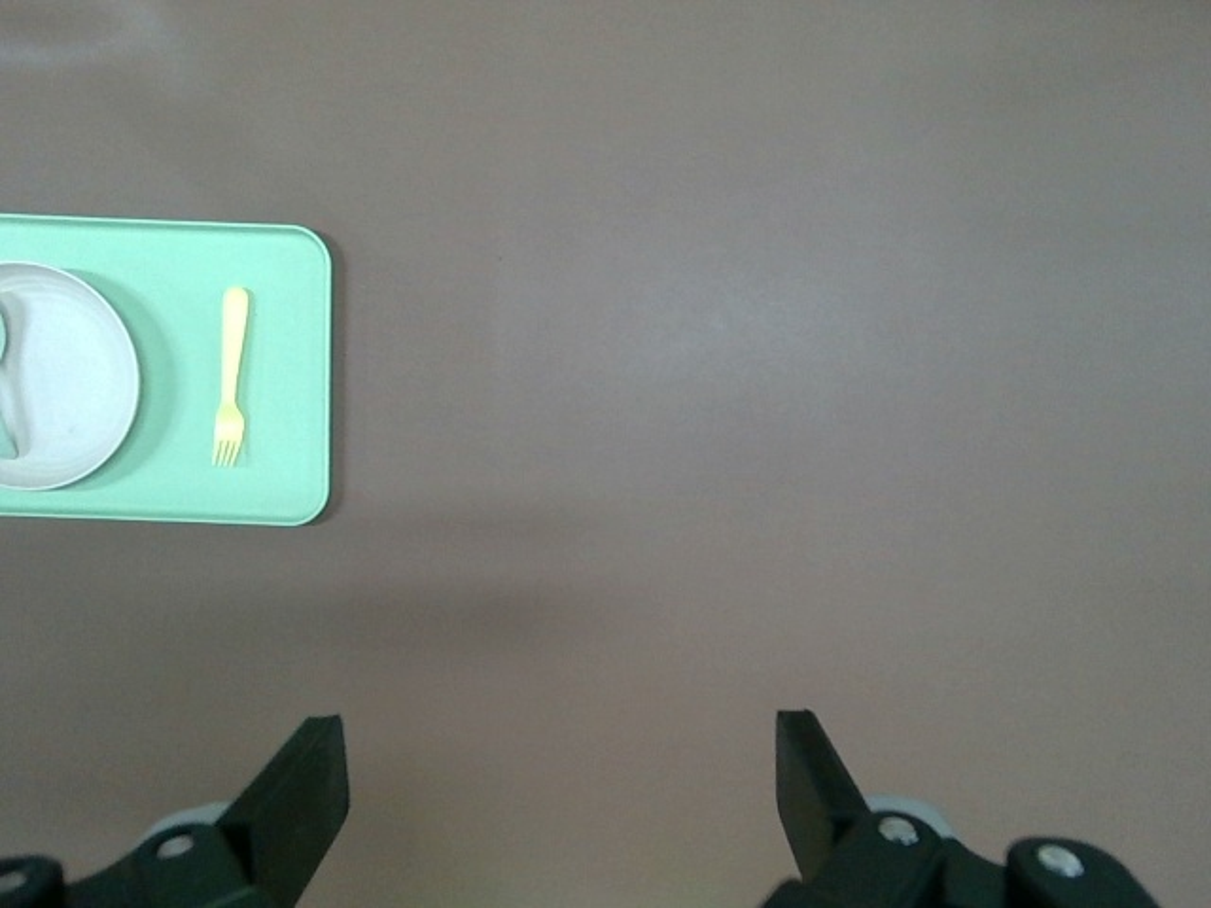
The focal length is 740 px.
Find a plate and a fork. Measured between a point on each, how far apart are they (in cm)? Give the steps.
Plate: at (69, 364), depth ≈ 64.6 cm
Fork: at (229, 420), depth ≈ 65.3 cm
Gap in the image plane ≈ 15.0 cm
Depth gap = 65.3 − 64.6 = 0.7 cm
Straight-line distance = √(gap in the image plane² + depth gap²) = √(15.0² + 0.7²) = 15.0 cm
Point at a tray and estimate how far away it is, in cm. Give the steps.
Pixel: (161, 273)
Edges: (158, 518), (169, 222)
Span in pixels = √((169 − 158)² + (518 − 222)²) = 296 px
Actual span ≈ 26.6 cm
Depth = focal length × actual span / span in pixels = 740 × 26.6 / 296 = 66.5 cm
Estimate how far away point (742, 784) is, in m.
0.69
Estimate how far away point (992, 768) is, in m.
0.69
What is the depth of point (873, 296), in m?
0.65
